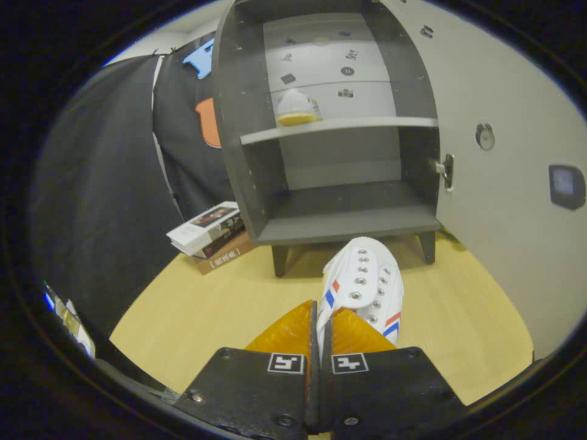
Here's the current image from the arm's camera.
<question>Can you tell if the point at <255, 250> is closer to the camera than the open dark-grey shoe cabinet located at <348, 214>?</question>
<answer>nope</answer>
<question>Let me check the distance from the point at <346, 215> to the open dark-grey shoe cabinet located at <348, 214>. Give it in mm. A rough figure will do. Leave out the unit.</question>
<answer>6</answer>
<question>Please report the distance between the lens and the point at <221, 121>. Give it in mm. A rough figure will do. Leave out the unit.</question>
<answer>245</answer>
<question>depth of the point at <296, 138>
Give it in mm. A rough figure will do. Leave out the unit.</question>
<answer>532</answer>
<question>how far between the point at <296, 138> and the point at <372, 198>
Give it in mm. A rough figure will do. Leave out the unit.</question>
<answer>296</answer>
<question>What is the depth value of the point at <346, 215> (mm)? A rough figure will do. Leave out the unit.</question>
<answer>388</answer>
